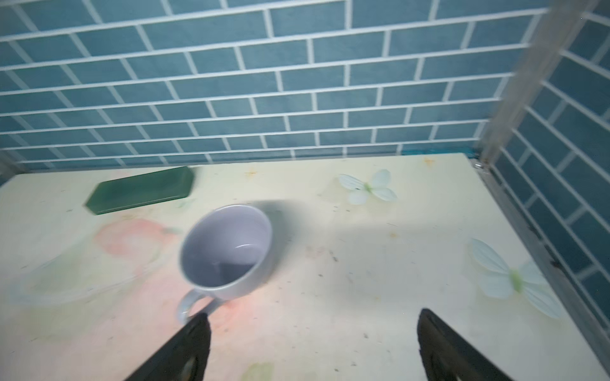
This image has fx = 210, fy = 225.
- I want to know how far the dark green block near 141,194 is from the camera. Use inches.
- 18.0 in
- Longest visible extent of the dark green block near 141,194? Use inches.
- 9.0 in
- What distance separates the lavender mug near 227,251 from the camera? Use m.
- 0.329 m
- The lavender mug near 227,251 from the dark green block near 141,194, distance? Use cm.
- 27.7 cm
